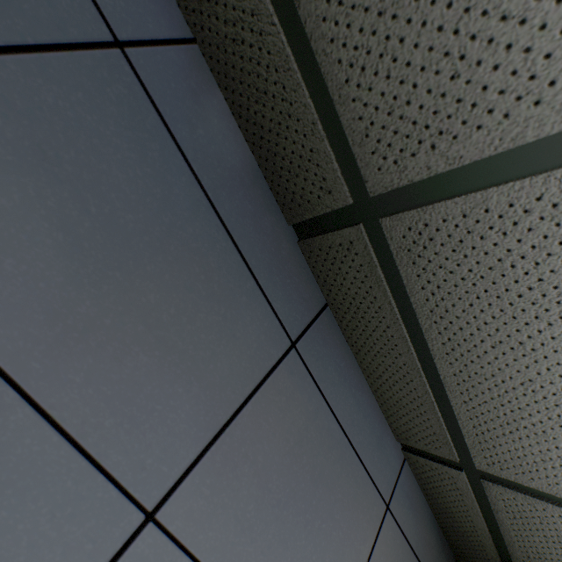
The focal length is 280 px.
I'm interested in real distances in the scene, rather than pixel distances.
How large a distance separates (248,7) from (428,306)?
789 millimetres

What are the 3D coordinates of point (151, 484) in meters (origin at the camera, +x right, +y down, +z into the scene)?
(-0.25, 0.40, 0.55)

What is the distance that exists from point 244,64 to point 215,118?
0.46 feet

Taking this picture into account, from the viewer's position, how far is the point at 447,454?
101 centimetres

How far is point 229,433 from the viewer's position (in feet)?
2.19

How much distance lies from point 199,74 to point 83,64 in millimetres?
263

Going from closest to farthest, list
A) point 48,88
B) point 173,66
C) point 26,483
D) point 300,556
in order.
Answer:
point 26,483, point 48,88, point 173,66, point 300,556

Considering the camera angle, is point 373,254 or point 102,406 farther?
point 373,254

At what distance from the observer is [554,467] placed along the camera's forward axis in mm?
764

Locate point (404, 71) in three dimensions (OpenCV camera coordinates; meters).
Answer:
(0.22, -0.37, 0.49)

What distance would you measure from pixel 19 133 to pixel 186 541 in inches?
32.6

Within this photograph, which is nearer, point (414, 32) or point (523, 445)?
point (414, 32)

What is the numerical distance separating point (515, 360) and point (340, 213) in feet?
1.79

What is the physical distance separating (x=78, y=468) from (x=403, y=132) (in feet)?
2.76

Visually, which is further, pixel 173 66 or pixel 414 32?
pixel 173 66

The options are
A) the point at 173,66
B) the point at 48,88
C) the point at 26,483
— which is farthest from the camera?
the point at 173,66

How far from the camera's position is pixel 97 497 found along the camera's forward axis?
0.49m

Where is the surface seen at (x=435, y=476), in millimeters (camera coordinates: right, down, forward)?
(627, 790, 1137)

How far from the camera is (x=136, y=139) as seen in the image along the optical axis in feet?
1.93

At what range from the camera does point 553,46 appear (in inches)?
15.1

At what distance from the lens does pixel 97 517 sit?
1.60 ft

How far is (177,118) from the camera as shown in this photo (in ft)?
2.15

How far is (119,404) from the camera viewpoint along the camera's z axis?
53 cm
